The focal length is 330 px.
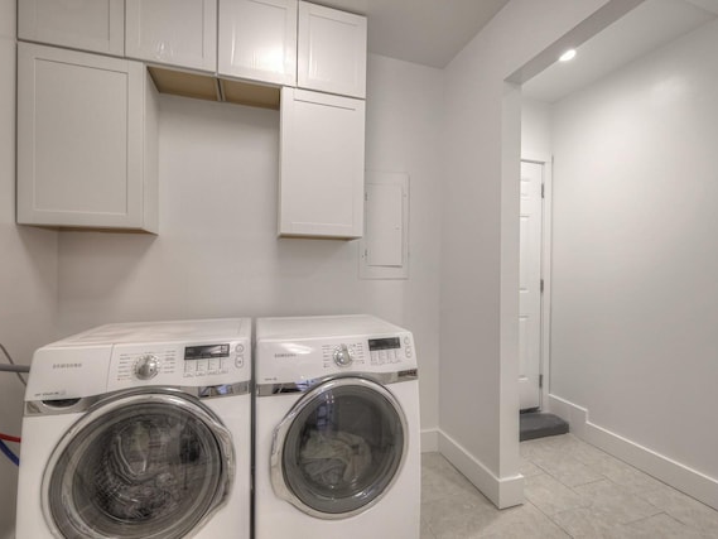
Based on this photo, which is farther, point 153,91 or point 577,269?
point 577,269

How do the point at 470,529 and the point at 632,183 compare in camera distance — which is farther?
the point at 632,183

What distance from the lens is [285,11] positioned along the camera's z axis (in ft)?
5.50

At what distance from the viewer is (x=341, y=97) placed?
1.78 meters

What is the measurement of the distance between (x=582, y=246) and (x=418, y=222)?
1344 mm

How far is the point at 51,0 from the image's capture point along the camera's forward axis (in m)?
1.43

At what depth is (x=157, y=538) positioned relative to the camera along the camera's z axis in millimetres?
1105

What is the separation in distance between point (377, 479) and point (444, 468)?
3.33 ft

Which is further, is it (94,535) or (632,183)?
(632,183)

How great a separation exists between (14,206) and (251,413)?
131 centimetres

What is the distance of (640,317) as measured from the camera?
210 cm

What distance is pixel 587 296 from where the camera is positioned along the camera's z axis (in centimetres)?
246

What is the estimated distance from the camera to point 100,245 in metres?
1.78

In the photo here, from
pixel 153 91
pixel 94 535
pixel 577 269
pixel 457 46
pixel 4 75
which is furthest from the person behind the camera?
pixel 577 269

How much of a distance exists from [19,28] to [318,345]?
1.78 m

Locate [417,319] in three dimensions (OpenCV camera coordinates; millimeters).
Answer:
(414, 355, 2311)

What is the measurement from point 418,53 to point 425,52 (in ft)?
0.16

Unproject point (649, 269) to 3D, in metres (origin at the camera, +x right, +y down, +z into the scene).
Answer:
(1.87, 0.00, 2.05)

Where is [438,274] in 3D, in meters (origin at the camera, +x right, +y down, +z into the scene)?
(0.58, 0.04, 2.36)

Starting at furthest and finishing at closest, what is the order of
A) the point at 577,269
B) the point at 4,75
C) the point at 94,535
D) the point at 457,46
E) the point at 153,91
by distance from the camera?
the point at 577,269 → the point at 457,46 → the point at 153,91 → the point at 4,75 → the point at 94,535

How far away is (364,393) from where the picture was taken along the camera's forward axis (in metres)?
1.30

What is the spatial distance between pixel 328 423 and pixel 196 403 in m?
0.48

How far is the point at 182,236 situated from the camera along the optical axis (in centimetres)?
188
